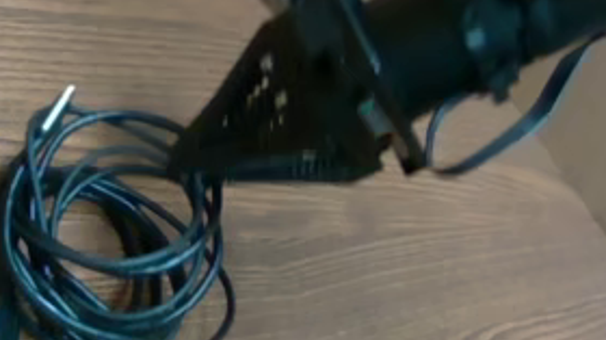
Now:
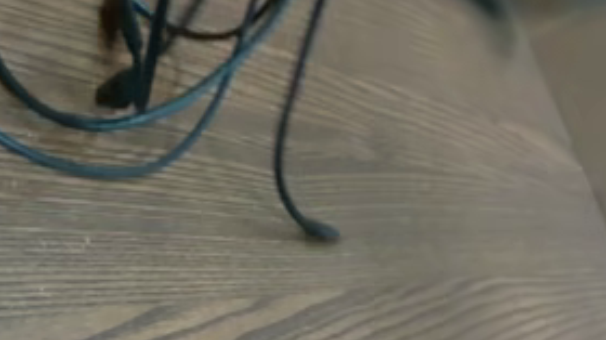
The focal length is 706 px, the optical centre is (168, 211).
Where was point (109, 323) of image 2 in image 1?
out of view
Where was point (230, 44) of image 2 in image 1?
hidden
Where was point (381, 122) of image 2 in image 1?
[358, 193]
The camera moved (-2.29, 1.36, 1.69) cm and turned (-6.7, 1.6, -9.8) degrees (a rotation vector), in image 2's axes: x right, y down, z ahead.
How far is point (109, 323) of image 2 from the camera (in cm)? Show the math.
In image 1: out of view, so can't triangulate
Estimated depth ≈ 28.8 cm
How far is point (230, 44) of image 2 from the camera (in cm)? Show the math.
In image 1: hidden, so can't triangulate
Estimated depth ≈ 42.6 cm
